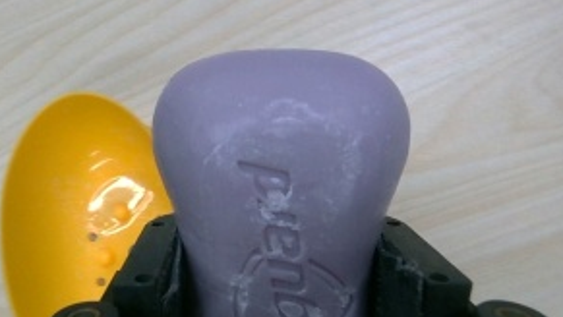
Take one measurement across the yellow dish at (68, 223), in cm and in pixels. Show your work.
Physical span ~ 8.2 cm
Edge pixels: (6, 281), (139, 120)
Apparent span = sqrt((139 - 6)**2 + (281 - 120)**2) = 209 px
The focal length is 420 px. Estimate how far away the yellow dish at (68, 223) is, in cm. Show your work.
Depth = focal length * physical span / apparent span = 420 * 8.2 / 209 = 16.5 cm
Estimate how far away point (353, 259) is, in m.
0.068
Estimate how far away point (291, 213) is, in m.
0.064
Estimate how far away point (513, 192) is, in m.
0.198
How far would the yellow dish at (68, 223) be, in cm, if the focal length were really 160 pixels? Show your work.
Depth = focal length * physical span / apparent span = 160 * 8.2 / 209 = 6.3 cm
